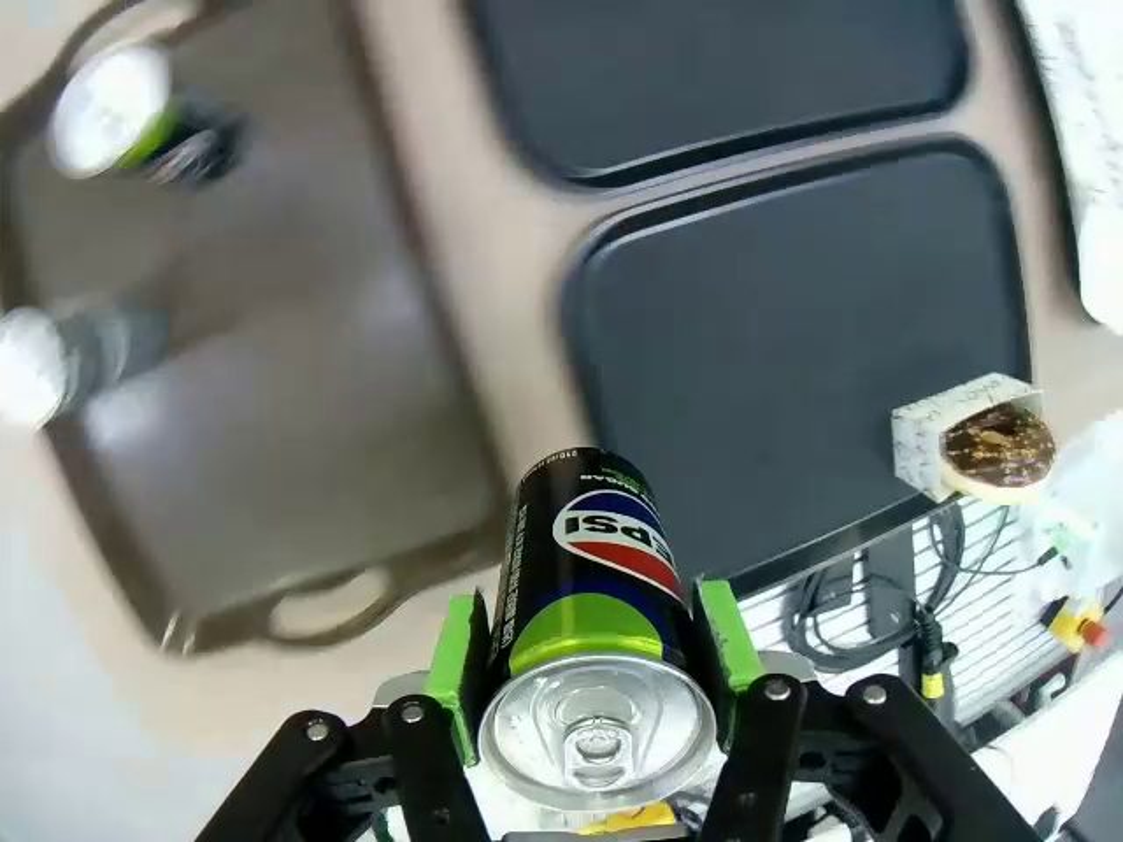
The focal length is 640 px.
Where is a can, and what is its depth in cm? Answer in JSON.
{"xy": [599, 720], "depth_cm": 11.1}
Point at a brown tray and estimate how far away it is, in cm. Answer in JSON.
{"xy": [302, 448], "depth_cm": 36.1}
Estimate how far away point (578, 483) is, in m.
0.18
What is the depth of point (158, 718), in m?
0.41
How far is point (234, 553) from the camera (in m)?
0.38
